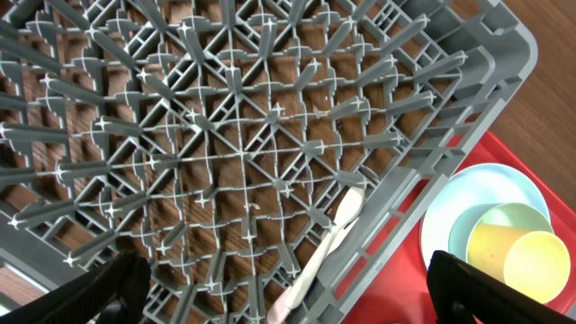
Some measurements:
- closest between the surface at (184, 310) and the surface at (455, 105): surface at (184, 310)
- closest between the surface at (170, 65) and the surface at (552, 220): surface at (170, 65)
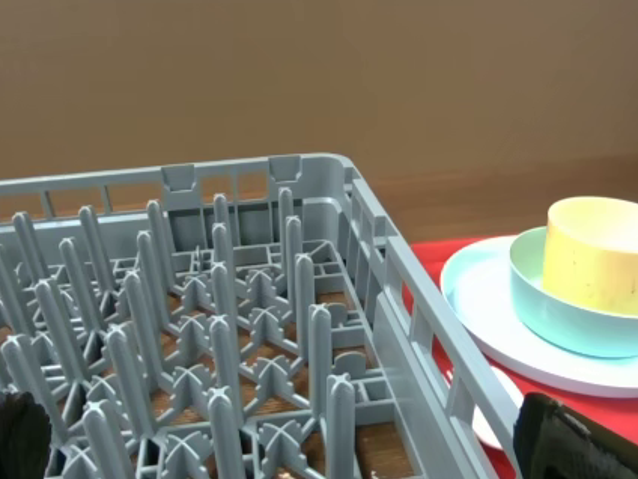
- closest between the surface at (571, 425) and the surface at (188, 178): surface at (571, 425)
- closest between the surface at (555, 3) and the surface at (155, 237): surface at (155, 237)
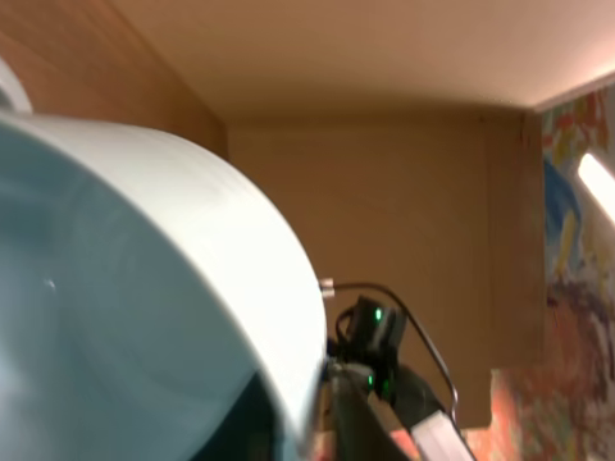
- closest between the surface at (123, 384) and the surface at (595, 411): surface at (123, 384)
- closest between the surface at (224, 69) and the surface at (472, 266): surface at (224, 69)
